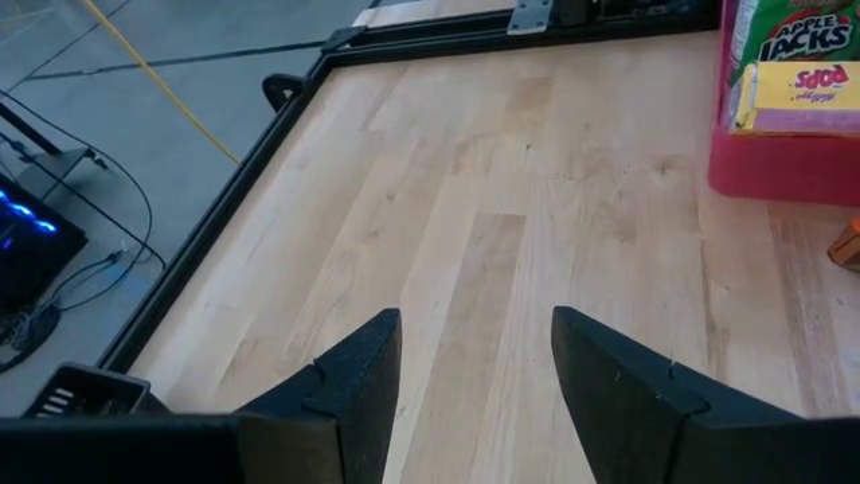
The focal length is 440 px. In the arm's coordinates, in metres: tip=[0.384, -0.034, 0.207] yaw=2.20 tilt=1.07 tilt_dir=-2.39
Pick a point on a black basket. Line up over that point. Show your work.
Black basket: at (85, 391)
Where the gripper would land: below the picture
Offset right in the picture ≈ -0.365 m
Offset up in the picture ≈ 0.089 m
Picture right, in the arm's axes = (cos(yaw), sin(yaw)) = (cos(2.20), sin(2.20)) = (-0.589, 0.808)
Picture up, in the arm's axes = (-sin(yaw), cos(yaw)) = (-0.808, -0.589)
Move = offset right * picture right + offset up * picture up = -0.365 * (-0.589, 0.808) + 0.089 * (-0.808, -0.589) = (0.143, -0.347) m
New position = tip + move = (0.384, -0.034) + (0.143, -0.347) = (0.527, -0.381) m
Length of the move = sqrt(0.143^2 + (-0.347)^2) = 0.375 m
Lined up before the move (within 0.02 m)? 0.375 >= 0.02, so no
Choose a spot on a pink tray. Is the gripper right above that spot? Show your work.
Pink tray: at (777, 168)
Where the gripper would land: below the picture
Offset right in the picture ≈ 0.210 m
Offset up in the picture ≈ 0.191 m
Picture right, in the arm's axes = (cos(yaw), sin(yaw)) = (cos(2.20), sin(2.20)) = (-0.589, 0.808)
Picture up, in the arm's axes = (-sin(yaw), cos(yaw)) = (-0.808, -0.589)
Move = offset right * picture right + offset up * picture up = 0.210 * (-0.589, 0.808) + 0.191 * (-0.808, -0.589) = (-0.278, 0.057) m
New position = tip + move = (0.384, -0.034) + (-0.278, 0.057) = (0.106, 0.023) m
Length of the move = sqrt((-0.278)^2 + 0.057^2) = 0.284 m
Lined up (within 0.02 m)? 0.284 >= 0.02, so no
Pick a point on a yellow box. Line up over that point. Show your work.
Yellow box: at (796, 98)
Where the gripper would land: below the picture
Offset right in the picture ≈ 0.192 m
Offset up in the picture ≈ 0.179 m
Picture right, in the arm's axes = (cos(yaw), sin(yaw)) = (cos(2.20), sin(2.20)) = (-0.589, 0.808)
Picture up, in the arm's axes = (-sin(yaw), cos(yaw)) = (-0.808, -0.589)
Move = offset right * picture right + offset up * picture up = 0.192 * (-0.589, 0.808) + 0.179 * (-0.808, -0.589) = (-0.258, 0.050) m
New position = tip + move = (0.384, -0.034) + (-0.258, 0.050) = (0.126, 0.016) m
Length of the move = sqrt((-0.258)^2 + 0.050^2) = 0.263 m
Lined up before the move (within 0.02 m)? 0.263 >= 0.02, so no
